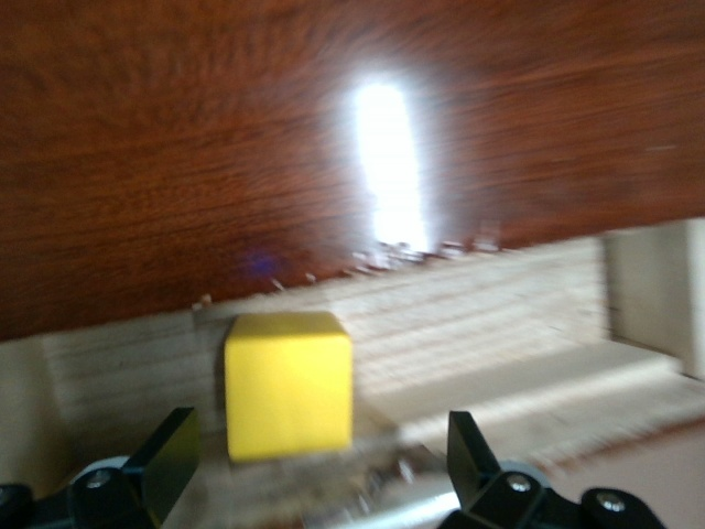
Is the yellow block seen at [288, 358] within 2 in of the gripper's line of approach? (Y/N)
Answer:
Y
